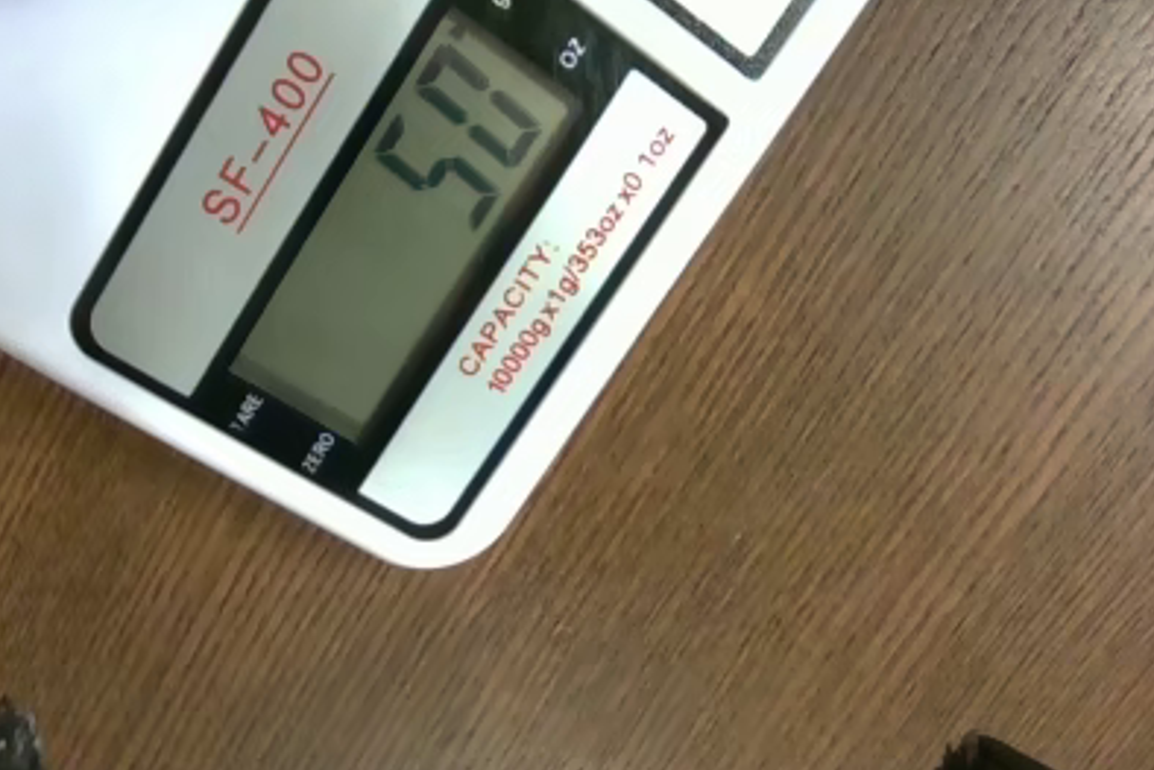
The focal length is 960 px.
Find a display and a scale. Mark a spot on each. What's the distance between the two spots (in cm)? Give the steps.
Display: at (467, 133), depth ≈ 11.7 cm
Scale: at (306, 165), depth ≈ 11.5 cm
Gap in the image plane ≈ 2.0 cm
Depth gap = 11.7 − 11.5 = 0.2 cm
Straight-line distance = √(gap in the image plane² + depth gap²) = √(2.0² + 0.2²) = 2.0 cm
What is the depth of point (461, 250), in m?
0.120
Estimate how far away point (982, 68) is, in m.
0.135
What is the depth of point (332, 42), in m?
0.112
